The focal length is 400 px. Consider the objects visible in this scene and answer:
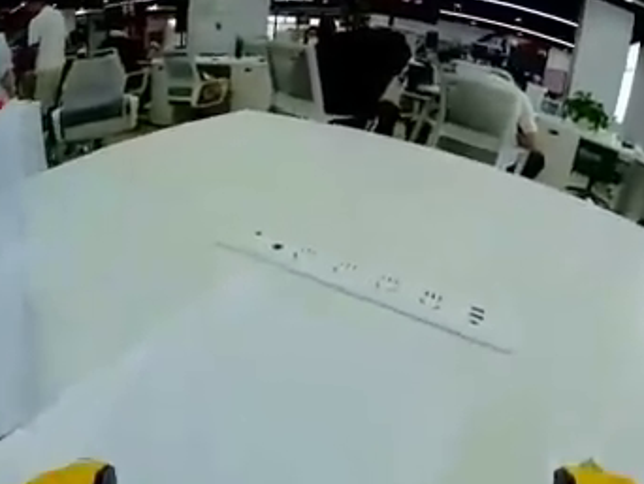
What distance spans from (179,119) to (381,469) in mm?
4007

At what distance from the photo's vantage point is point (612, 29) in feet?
11.942

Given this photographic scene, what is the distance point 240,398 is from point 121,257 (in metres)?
0.212

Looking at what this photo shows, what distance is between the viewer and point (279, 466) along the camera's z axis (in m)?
0.187

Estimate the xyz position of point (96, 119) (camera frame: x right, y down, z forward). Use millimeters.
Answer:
(-1646, -954, 2498)

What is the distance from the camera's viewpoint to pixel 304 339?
10.96 inches

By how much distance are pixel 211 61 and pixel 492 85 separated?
109.97 inches

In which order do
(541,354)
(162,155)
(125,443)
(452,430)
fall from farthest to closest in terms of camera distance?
(162,155) → (541,354) → (452,430) → (125,443)

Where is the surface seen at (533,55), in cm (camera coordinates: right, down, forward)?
(317.9, -299.6, 500.6)

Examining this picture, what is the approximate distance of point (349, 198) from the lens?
20.61 inches

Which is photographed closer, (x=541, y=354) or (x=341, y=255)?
(x=541, y=354)

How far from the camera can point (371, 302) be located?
32.7cm

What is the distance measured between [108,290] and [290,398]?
7.57 inches

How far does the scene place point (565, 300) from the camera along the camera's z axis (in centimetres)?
35.9

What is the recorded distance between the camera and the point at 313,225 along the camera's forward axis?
444mm

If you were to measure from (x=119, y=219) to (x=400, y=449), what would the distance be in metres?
0.392

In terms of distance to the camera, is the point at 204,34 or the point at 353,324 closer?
the point at 353,324

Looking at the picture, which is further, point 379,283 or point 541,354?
point 379,283

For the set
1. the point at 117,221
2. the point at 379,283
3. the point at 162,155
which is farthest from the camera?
the point at 162,155

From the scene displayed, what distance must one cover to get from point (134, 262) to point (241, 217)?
138 mm

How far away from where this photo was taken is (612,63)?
3.843 metres

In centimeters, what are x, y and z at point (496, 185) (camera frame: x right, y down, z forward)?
(31.8, -11.2, 67.8)

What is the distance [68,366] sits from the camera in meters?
0.227
